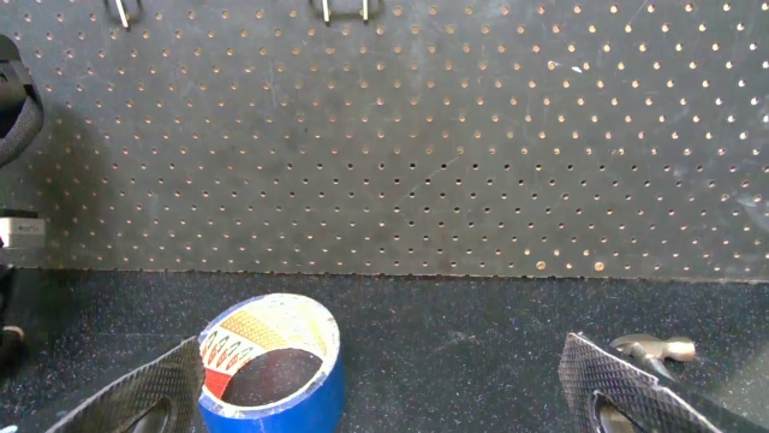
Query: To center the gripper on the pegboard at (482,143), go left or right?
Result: right
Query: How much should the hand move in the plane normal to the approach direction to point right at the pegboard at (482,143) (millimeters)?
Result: 75 mm right; 22 mm down
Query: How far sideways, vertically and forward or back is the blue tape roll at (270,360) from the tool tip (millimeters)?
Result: 83 mm left; 150 mm down; 127 mm forward
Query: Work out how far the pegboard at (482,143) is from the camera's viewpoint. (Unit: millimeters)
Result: 315 mm
